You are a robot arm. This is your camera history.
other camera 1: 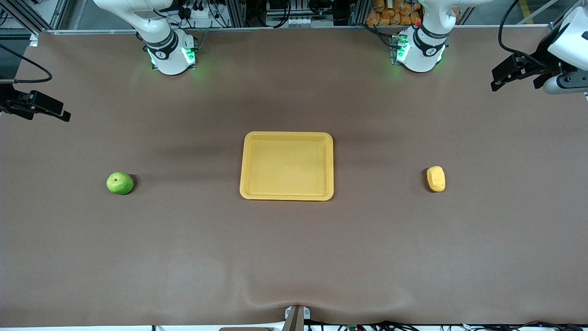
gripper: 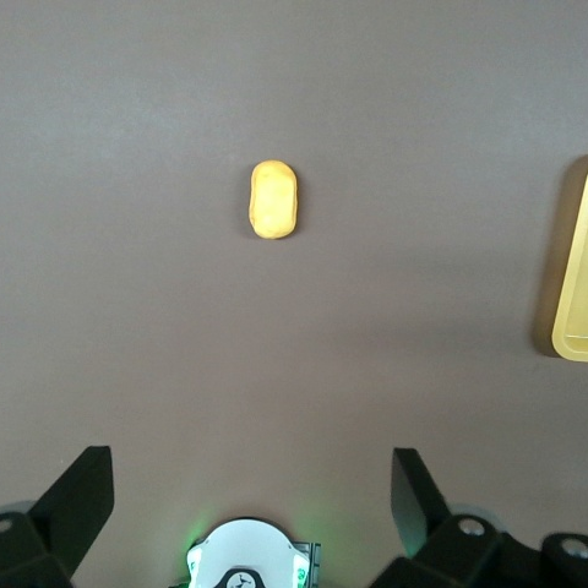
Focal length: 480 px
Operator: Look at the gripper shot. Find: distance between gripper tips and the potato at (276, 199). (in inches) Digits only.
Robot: 17.0
